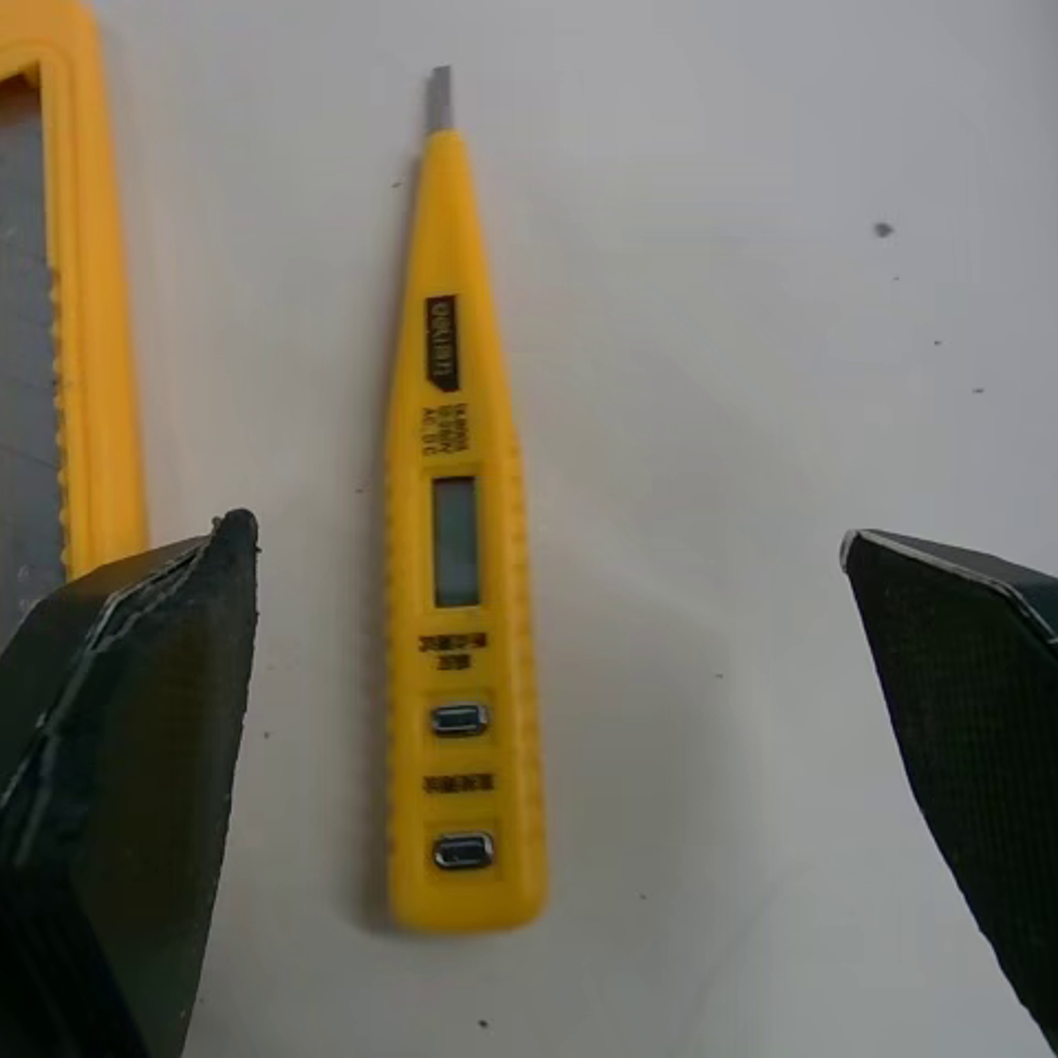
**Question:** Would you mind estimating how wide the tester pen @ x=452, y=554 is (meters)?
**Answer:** 0.018 m wide.

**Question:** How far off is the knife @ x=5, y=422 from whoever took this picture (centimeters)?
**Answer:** 11.8 cm or so.

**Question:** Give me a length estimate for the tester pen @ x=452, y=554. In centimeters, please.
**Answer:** My estimate is 11.2 cm.

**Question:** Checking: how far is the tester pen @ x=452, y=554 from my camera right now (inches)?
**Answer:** Roughly 4.4 in.

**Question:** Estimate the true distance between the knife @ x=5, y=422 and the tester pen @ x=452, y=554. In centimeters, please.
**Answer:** They're about 6.5 cm apart.

